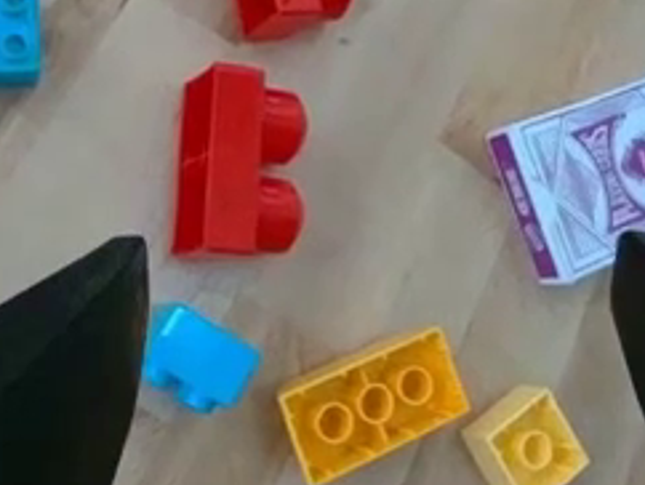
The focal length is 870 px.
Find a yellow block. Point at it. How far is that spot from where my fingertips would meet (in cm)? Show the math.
Where the fingertips would meet: pixel (388, 268), depth ≈ 11.0 cm
Yellow block: pixel (382, 398), depth ≈ 29.8 cm
Forward = object depth - fingertip depth = 29.8 - 11.0 = 18.8 cm
Right of the fingertips ≈ 1.5 cm
Down from the fingertips ≈ 7.8 cm
Distance = sqrt(forward^2 + right^2 + down^2) = sqrt(18.8^2 + 1.5^2 + 7.8^2) = 20.4 cm
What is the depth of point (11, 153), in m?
0.291
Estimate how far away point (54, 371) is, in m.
0.076
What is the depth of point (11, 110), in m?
0.294
